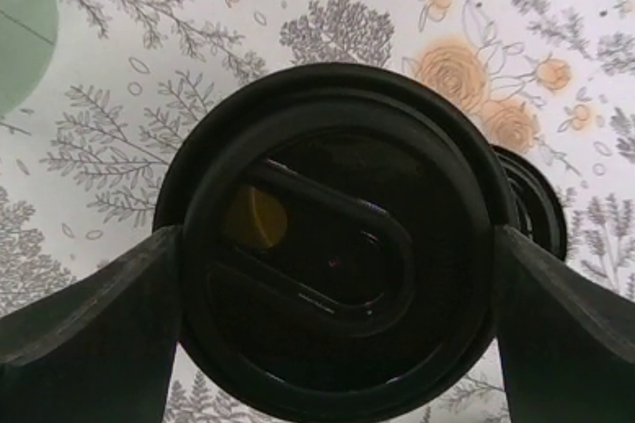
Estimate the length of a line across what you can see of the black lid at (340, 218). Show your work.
Physical size ≈ 8.5 cm
Edge pixels: (279, 415), (386, 72)
Apparent size = √((386 − 279)² + (415 − 72)²) = 359 px
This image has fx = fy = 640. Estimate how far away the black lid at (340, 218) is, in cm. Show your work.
Depth = focal length × physical size ÷ apparent size = 640 × 8.5 ÷ 359 = 15.2 cm
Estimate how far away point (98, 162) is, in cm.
30.8
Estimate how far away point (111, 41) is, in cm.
30.9
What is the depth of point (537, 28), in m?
0.342
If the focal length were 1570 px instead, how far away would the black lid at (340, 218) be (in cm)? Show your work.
Depth = focal length × physical size ÷ apparent size = 1570 × 8.5 ÷ 359 = 37.2 cm
